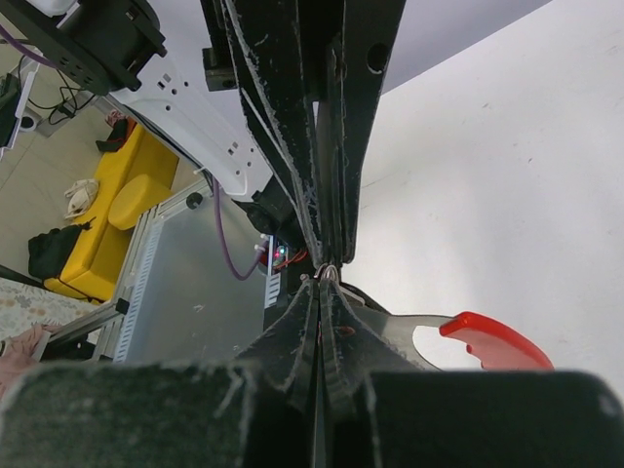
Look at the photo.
Prompt: What depth would a depth sensor at the camera report for the point at (389, 204)? A rough figure will do.
Response: 24 inches.

Prompt: Give the 3D distance separating the point at (389, 204) and the point at (371, 29). A rough figure will do.
Response: 19 inches.

Prompt: Please determine how far apart the point at (22, 265) and the point at (572, 265) are. A rough figure will do.
Response: 111 inches.

Prompt: Quick one: depth of the point at (572, 265)? A rough figure will do.
Response: 16 inches.

Prompt: the camera and the point at (378, 434) more than 0.5 inches apart? (yes/no)
Response: Yes.

Prompt: In terms of distance to the camera, which is greater: the point at (22, 265) or the point at (371, 29)?
Response: The point at (22, 265).

Prompt: Quick one: depth of the point at (232, 343)? A rough figure will do.
Response: 25 inches.

